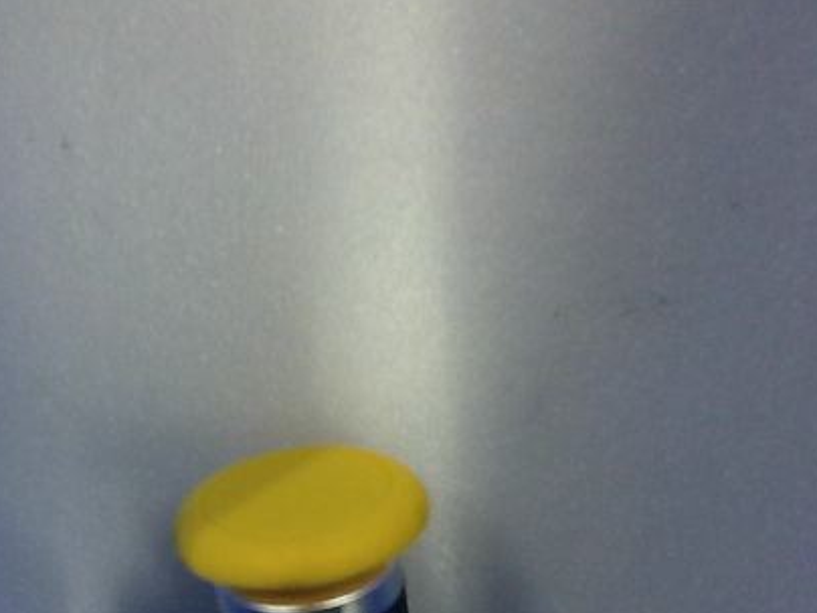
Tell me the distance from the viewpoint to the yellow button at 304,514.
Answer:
15 centimetres
